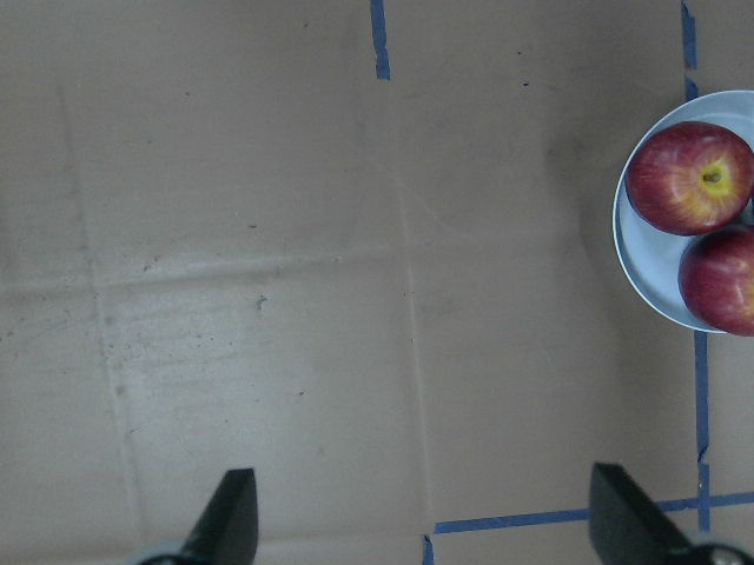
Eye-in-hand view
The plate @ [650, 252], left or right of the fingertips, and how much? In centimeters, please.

Right: 19.8 cm.

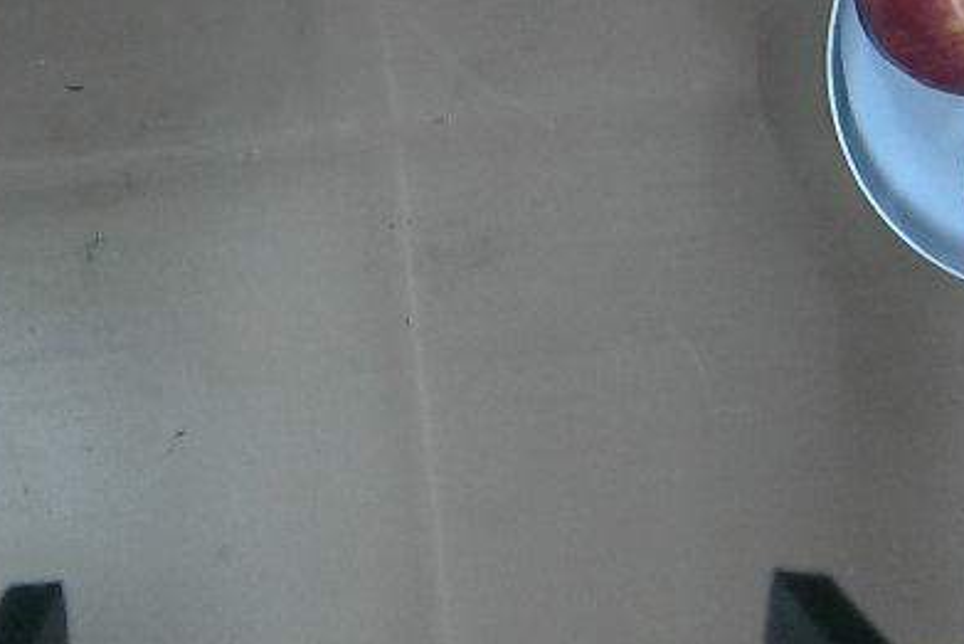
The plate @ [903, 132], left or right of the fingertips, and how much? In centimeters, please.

Right: 20.1 cm.

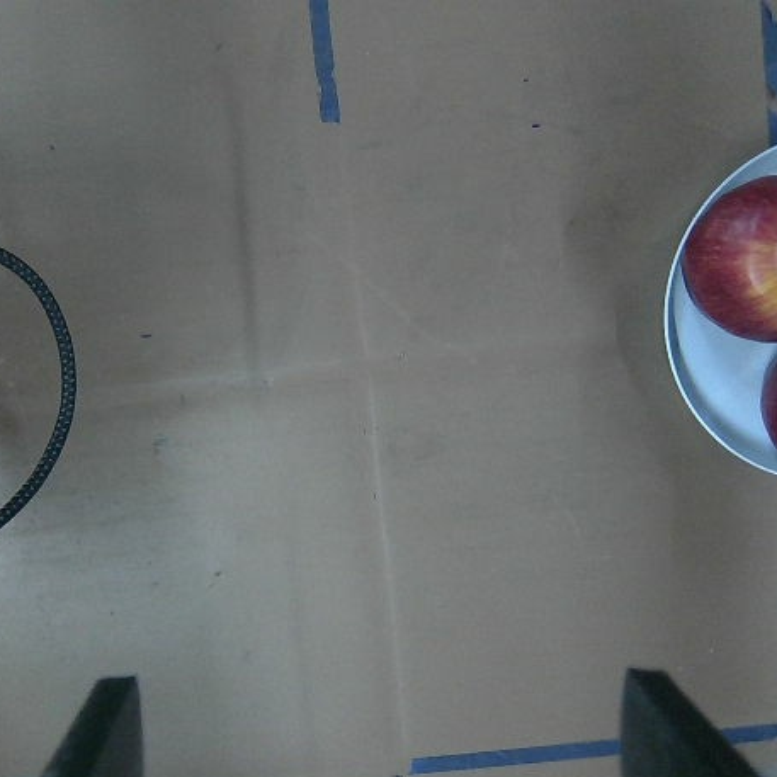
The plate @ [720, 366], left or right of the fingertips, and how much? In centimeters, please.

Right: 20.3 cm.

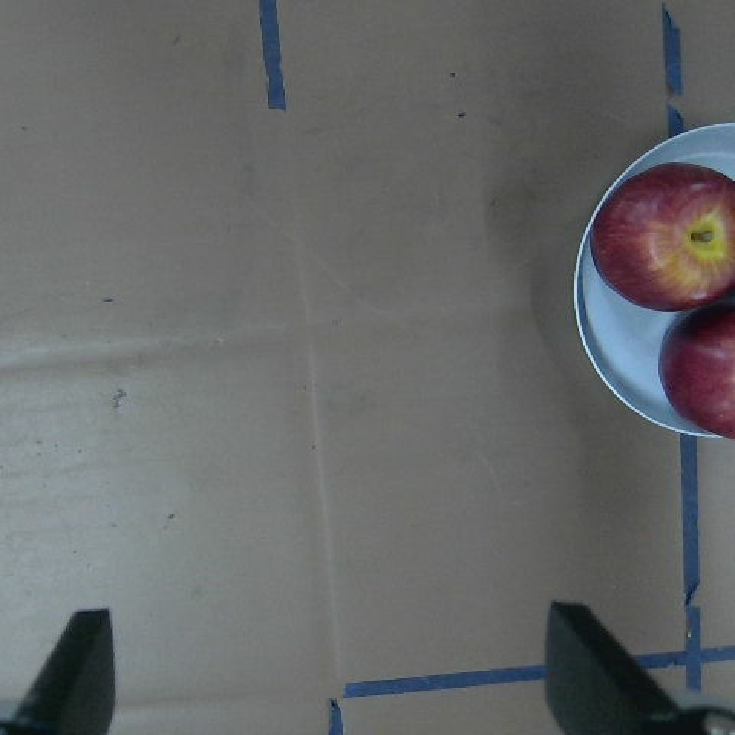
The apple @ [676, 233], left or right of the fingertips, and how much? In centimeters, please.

Right: 19.2 cm.

